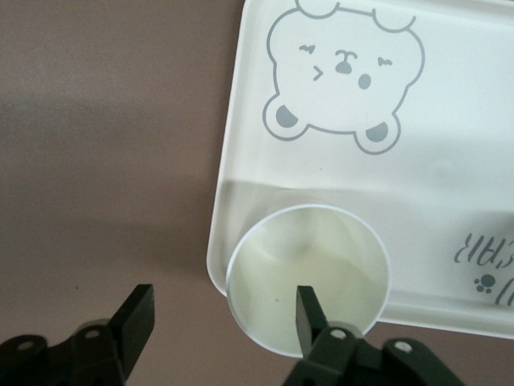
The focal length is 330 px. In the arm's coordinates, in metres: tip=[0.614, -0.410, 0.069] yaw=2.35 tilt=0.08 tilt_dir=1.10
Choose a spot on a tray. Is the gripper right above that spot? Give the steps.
Tray: at (371, 105)
Spot straight below the gripper: (227, 259)
Error right in the picture ≈ 0.098 m
Error up in the picture ≈ 0.103 m
Picture right, in the arm's axes = (cos(yaw), sin(yaw)) = (cos(2.35), sin(2.35)) = (-0.703, 0.711)
Picture up, in the arm's axes = (-sin(yaw), cos(yaw)) = (-0.711, -0.703)
Move = error right × picture right + error up × picture up = 0.098 × (-0.703, 0.711) + 0.103 × (-0.711, -0.703) = (-0.142, -0.003) m
Target = tip + move = (0.614, -0.410) + (-0.142, -0.003) = (0.472, -0.413) m
Distance to move = √((-0.142)² + (-0.003)²) = 0.142 m
Lined up (within 0.02 m)? 0.142 ≥ 0.02, so no
